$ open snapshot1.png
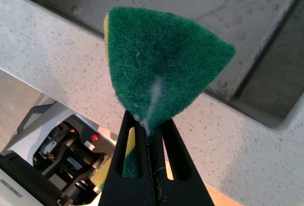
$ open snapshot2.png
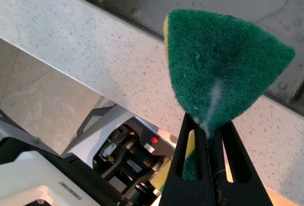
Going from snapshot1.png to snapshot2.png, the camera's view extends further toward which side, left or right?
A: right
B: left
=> B
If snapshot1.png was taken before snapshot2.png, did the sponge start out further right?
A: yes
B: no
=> B
